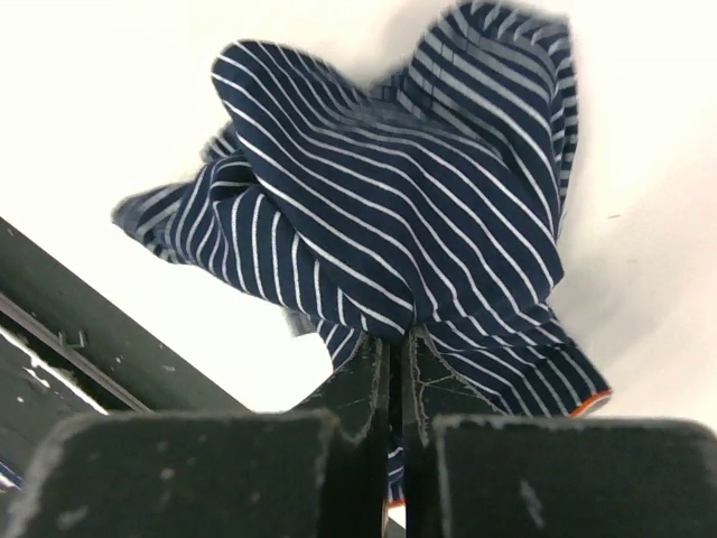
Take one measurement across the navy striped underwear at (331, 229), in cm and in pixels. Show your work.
Physical size ≈ 15.8 cm
Edges: (149, 249), (563, 204)
Apparent size = sqrt((563 - 149)^2 + (249 - 204)^2) = 416 px
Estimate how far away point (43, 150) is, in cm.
23.1
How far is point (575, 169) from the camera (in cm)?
20.4
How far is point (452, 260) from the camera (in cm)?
14.9
